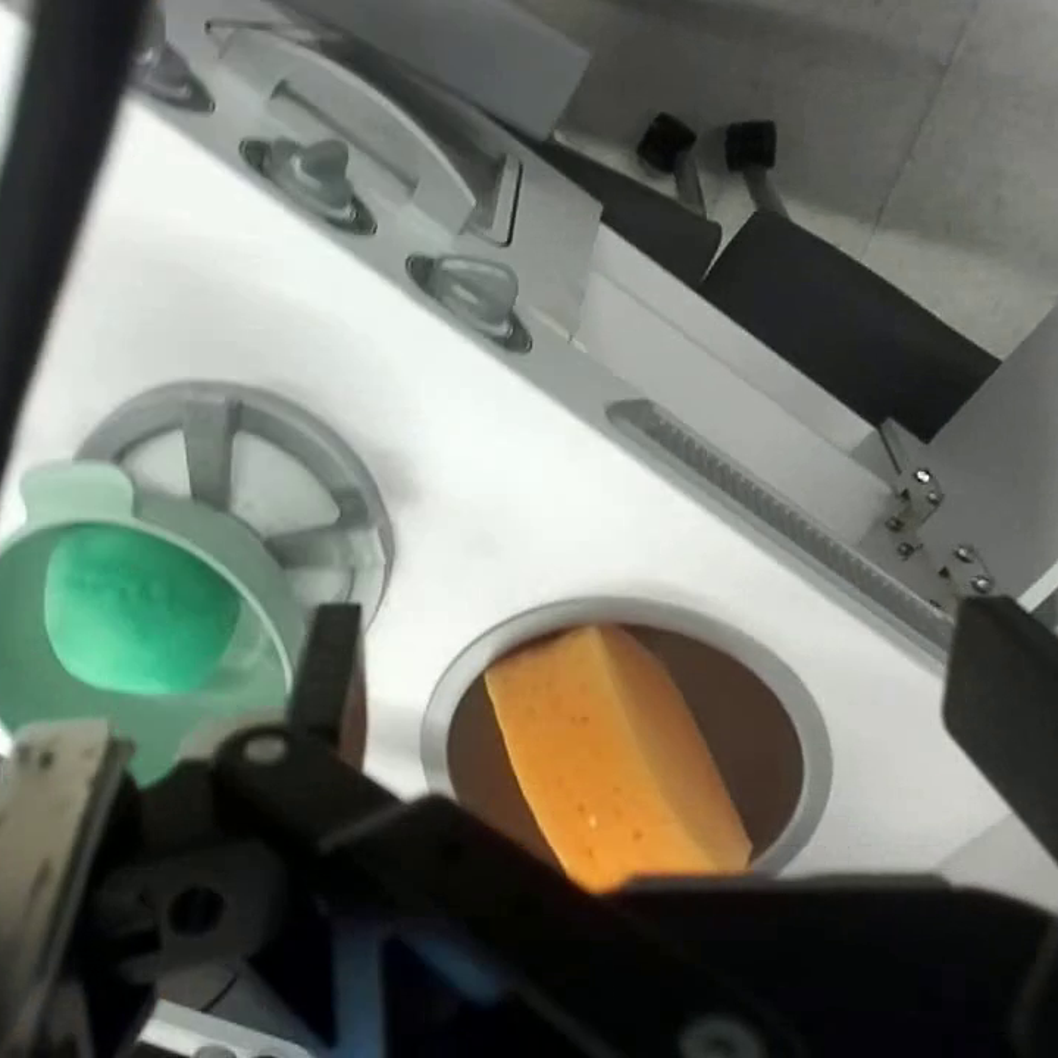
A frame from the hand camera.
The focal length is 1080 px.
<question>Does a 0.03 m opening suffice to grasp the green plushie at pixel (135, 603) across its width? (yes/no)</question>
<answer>no</answer>
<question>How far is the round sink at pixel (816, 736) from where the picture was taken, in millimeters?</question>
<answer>418 mm</answer>
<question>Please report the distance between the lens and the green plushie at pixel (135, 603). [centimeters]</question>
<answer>33.8 cm</answer>
